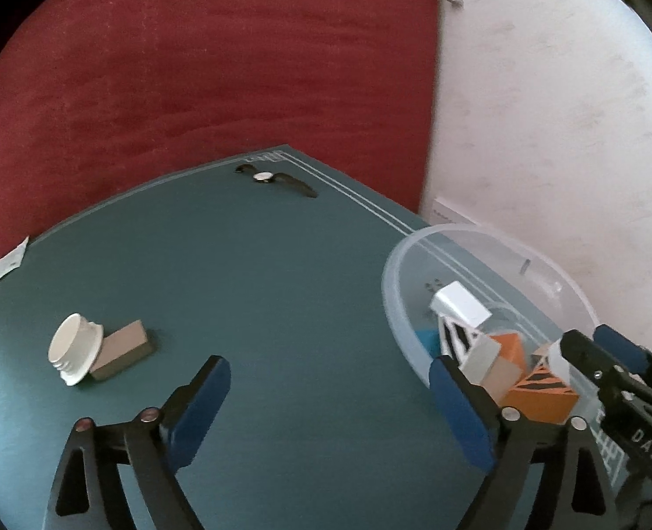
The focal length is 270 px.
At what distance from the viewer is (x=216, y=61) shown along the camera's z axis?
38.4 cm

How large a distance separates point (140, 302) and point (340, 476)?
21.9 centimetres

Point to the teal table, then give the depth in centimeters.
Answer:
(286, 281), 23.6 centimeters

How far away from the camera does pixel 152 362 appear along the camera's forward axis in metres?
0.163

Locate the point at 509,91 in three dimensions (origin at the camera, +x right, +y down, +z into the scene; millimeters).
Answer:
(494, -490, 502)

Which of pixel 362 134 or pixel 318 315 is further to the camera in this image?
pixel 362 134

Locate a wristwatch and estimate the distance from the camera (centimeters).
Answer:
(265, 177), 40.3 centimeters

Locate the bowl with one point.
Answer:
(400,255)

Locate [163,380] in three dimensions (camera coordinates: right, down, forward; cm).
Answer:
(-11.5, 7.9, 15.4)

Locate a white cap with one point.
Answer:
[74, 351]

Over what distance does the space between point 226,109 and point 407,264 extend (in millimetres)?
477

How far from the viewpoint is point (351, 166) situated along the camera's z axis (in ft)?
2.282

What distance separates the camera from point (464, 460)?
11.6 cm

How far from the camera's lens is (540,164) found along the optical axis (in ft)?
1.689

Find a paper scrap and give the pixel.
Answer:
(8, 266)

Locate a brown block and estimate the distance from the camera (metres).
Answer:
(124, 353), 0.151 metres

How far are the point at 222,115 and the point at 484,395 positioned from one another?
1.907 feet

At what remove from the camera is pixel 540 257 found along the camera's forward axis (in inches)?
9.09

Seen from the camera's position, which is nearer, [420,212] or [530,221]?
[530,221]

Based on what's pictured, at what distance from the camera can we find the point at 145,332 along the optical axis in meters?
0.184

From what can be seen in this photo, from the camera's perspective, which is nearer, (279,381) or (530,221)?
(279,381)

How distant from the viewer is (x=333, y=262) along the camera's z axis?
0.849 ft

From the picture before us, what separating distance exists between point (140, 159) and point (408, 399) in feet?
1.878
